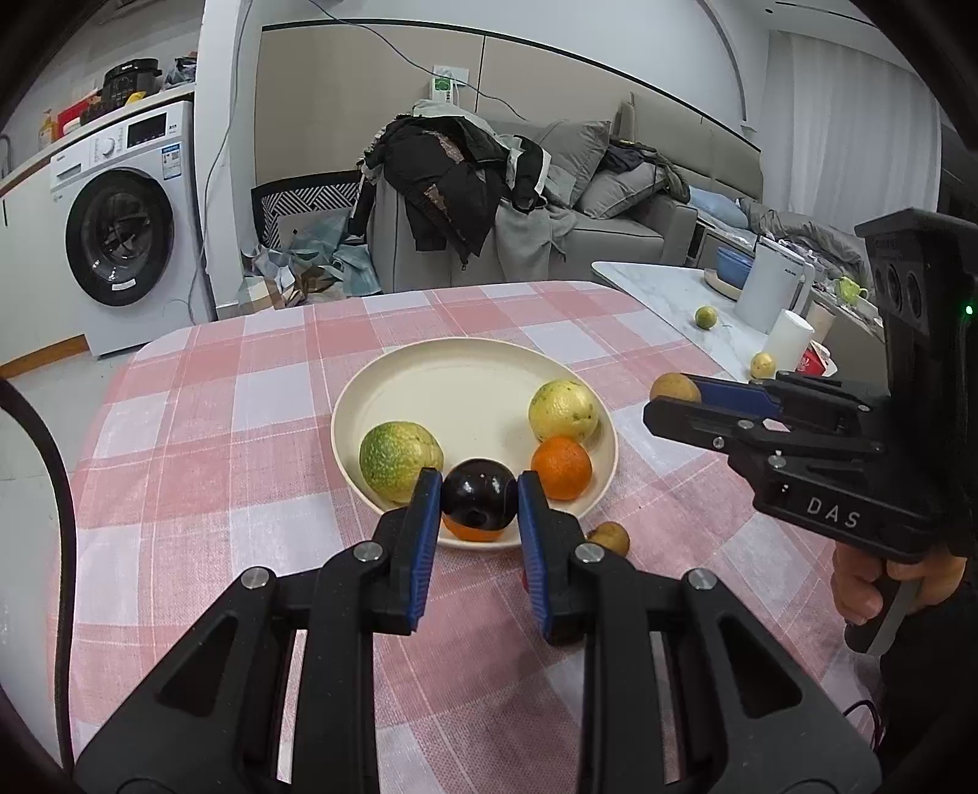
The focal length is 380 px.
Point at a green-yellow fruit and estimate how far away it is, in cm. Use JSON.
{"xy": [399, 452], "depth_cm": 19.1}
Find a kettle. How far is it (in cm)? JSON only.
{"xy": [774, 287], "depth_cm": 67.2}
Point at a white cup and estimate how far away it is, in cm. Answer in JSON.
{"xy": [790, 339], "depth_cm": 52.0}
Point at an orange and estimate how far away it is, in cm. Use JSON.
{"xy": [561, 468], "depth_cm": 21.2}
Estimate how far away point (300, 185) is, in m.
1.33
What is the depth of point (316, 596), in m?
0.06
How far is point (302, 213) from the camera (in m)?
1.41
